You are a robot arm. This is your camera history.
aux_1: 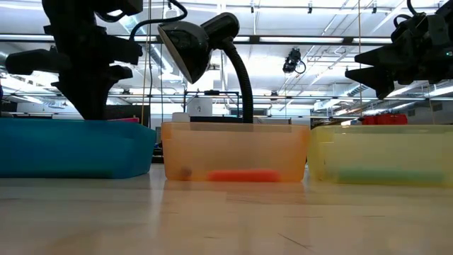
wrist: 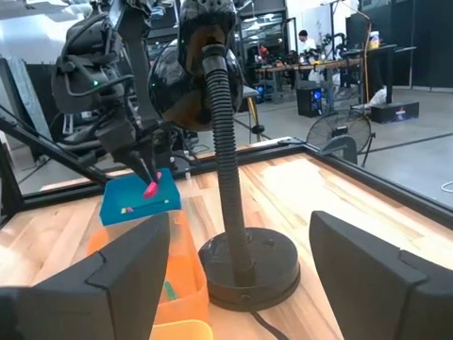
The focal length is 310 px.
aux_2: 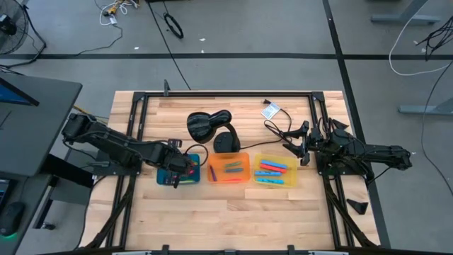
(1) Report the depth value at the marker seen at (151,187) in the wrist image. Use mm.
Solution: 525 mm
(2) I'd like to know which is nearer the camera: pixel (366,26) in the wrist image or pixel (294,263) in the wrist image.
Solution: Pixel (294,263) in the wrist image
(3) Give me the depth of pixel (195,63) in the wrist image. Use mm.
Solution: 325 mm
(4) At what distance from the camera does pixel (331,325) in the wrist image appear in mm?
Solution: 300 mm
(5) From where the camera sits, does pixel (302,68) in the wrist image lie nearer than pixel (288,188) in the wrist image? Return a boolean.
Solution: False
